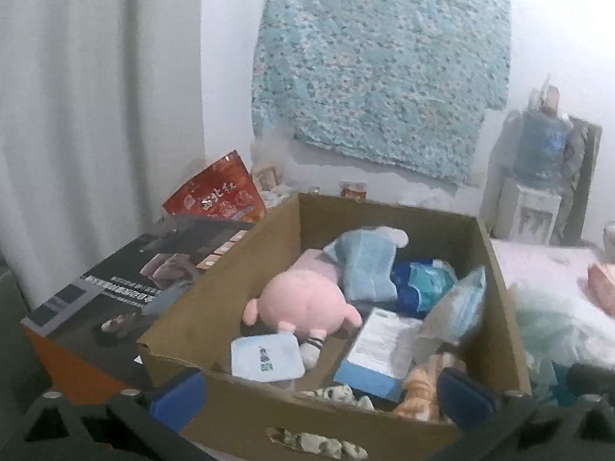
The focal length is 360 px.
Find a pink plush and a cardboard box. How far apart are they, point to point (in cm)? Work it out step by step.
Pink plush: at (303, 303), depth: about 39.3 cm
Cardboard box: at (196, 331), depth: about 31.7 cm
Offset across the image: about 9.9 cm
Depth offset = 39.3 - 31.7 = 7.6 cm
Distance = sqrt(offset across the image^2 + depth offset^2) = sqrt(9.9^2 + 7.6^2) = 12.5 cm
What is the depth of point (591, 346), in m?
0.266
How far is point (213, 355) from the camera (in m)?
0.349
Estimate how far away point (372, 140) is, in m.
1.806
